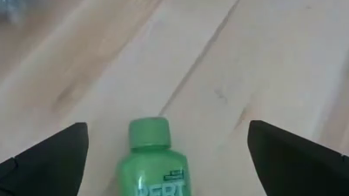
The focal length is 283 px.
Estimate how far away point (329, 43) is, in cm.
22.1
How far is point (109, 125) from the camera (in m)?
0.17
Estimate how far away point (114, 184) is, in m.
0.16
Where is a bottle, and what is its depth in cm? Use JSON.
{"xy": [151, 185], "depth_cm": 14.2}
